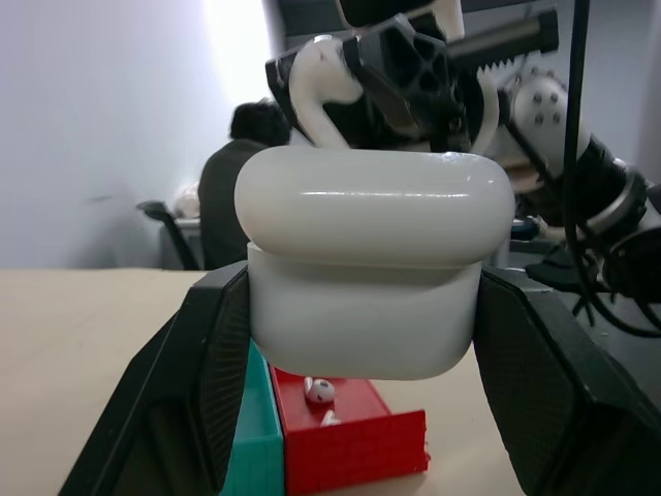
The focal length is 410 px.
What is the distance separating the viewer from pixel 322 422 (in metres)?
0.26

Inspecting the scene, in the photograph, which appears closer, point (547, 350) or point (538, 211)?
point (547, 350)

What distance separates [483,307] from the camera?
0.287ft

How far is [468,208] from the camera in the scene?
75 mm

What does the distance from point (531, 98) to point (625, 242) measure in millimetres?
124

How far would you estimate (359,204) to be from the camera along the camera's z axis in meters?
0.08

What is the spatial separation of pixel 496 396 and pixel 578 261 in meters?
0.23

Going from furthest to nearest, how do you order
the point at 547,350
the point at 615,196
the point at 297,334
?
1. the point at 615,196
2. the point at 297,334
3. the point at 547,350

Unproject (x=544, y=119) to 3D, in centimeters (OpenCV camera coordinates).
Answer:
(12.8, -7.8, 23.5)

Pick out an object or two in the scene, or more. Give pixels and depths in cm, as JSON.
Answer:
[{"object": "white case", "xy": [372, 270], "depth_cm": 8.4}]

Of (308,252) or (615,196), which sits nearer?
(308,252)

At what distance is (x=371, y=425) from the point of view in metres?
0.21

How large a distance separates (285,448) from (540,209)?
227 millimetres

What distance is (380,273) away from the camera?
8.4 cm

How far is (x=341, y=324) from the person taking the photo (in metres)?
0.09

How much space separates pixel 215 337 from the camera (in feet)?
0.22

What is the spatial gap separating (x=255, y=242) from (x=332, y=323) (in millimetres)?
23

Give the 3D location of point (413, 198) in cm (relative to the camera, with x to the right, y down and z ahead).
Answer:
(1.6, -1.0, 7.6)
